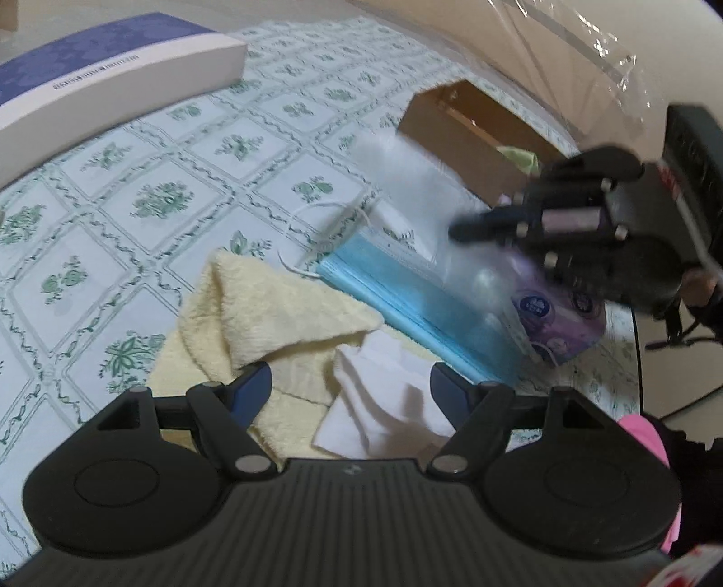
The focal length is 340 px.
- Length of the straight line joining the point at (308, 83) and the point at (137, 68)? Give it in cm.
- The point at (308, 83) and the point at (137, 68) are 24.2 cm apart.
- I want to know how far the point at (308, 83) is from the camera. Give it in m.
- The estimated depth of the point at (308, 83) from the camera is 0.406 m.
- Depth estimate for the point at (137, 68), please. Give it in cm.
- The point at (137, 68) appears at a camera distance of 23.0 cm.
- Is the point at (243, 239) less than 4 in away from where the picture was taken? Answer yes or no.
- No.
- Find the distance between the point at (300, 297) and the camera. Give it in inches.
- The depth of the point at (300, 297) is 7.4 in.
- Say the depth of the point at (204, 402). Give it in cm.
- The point at (204, 402) lies at roughly 7.8 cm from the camera.
